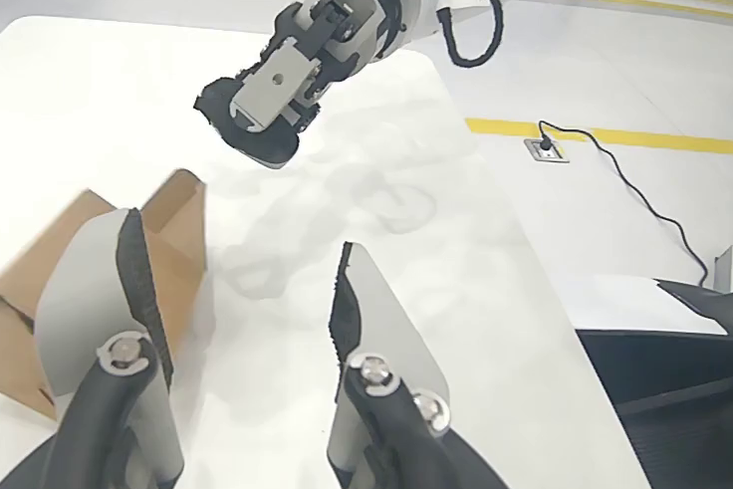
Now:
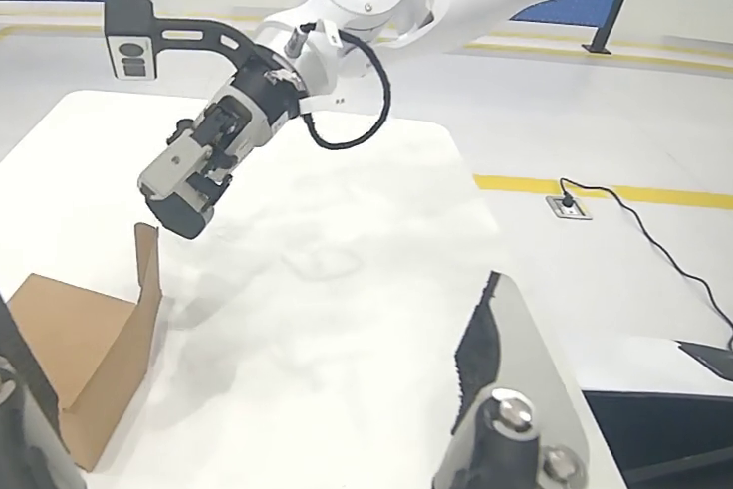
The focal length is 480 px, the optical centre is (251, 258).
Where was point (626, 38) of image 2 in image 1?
out of view
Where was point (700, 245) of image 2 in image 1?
[675, 188]
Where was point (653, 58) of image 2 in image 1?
[634, 0]
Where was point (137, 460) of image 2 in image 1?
hidden
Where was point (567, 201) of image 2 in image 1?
[545, 144]
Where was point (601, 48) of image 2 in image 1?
out of view
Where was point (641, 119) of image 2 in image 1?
[620, 61]
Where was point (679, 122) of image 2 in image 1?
[658, 66]
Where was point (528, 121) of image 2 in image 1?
[508, 62]
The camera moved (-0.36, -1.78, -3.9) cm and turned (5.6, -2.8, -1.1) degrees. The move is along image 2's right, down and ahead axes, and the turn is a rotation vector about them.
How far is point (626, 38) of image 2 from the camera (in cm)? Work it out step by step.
Same point in image 1: out of view, so can't triangulate
Depth ≈ 293.6 cm
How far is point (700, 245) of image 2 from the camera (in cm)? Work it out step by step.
Same point in image 1: (675, 188)
Lens distortion: too large to triangulate
Depth ≈ 149.0 cm
